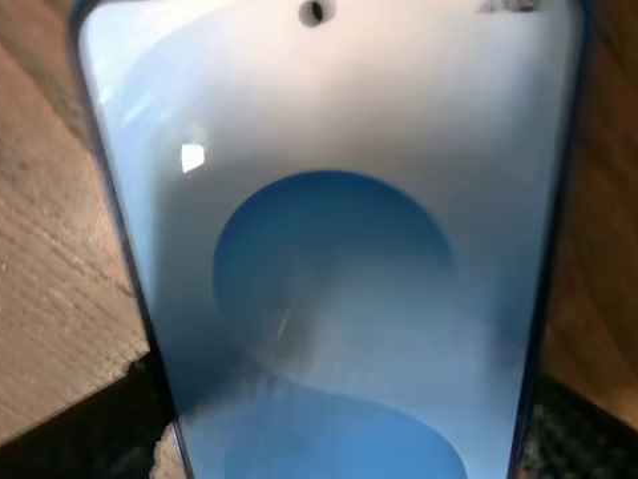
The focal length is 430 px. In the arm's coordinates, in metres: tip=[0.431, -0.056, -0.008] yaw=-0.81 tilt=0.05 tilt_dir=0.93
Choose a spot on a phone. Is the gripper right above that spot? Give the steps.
Phone: pixel (331, 135)
Spot straight below the gripper: (340, 393)
Error right in the image ~ -0.001 m
Error up in the image ~ 0.057 m
Image right, in the arm's axes = (cos(yaw), sin(yaw)) = (cos(-0.81), sin(-0.81)) = (0.689, -0.724)
Image up, in the arm's axes = (-sin(yaw), cos(yaw)) = (0.724, 0.689)
Move = error right * image right + error up * image up = -0.001 * (0.689, -0.724) + 0.057 * (0.724, 0.689) = (0.041, 0.040) m
Target = tip + move = (0.431, -0.056) + (0.041, 0.040) = (0.472, -0.016) m
Distance to move = sqrt(0.041**2 + 0.040**2) = 0.057 m
Lined up (within 0.02 m)? 0.057 >= 0.02, so no
